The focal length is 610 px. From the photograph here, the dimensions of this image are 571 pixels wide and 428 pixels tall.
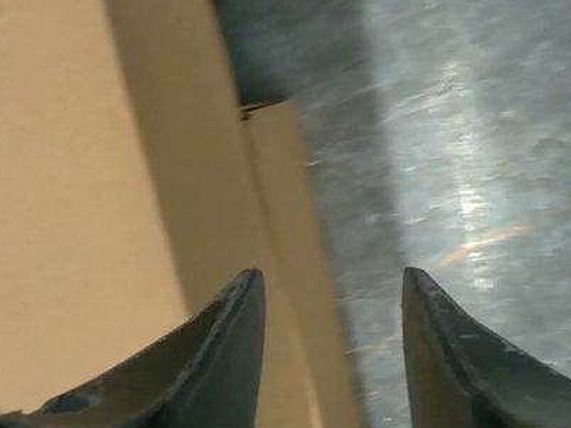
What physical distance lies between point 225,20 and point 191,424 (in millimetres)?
327

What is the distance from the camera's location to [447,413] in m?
0.08

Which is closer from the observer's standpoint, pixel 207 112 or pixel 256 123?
pixel 207 112

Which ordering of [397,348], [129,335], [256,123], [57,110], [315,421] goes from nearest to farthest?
1. [57,110]
2. [129,335]
3. [256,123]
4. [315,421]
5. [397,348]

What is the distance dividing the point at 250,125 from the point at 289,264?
80mm

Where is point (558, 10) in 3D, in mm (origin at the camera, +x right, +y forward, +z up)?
(138, 296, 103)

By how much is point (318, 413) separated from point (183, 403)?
29.3 centimetres

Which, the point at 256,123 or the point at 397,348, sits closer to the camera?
the point at 256,123

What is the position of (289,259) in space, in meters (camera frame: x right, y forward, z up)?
(0.003, 0.341, -0.025)

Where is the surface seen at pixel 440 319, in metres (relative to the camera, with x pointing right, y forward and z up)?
(0.026, 0.103, -0.018)

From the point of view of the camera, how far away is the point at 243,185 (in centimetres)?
30.1

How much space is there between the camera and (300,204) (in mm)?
365

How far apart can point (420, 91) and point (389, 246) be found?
9.6 cm

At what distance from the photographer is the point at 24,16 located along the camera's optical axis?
0.737 feet

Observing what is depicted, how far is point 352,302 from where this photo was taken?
1.280ft

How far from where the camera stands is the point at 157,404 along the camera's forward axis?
0.07 metres

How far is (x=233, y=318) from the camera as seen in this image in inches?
4.26

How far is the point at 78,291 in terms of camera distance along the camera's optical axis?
25.5 centimetres

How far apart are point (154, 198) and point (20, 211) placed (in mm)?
57

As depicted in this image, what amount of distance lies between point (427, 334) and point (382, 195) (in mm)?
267

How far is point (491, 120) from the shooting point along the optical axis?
32.4 centimetres

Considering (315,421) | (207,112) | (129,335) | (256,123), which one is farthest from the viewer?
(315,421)
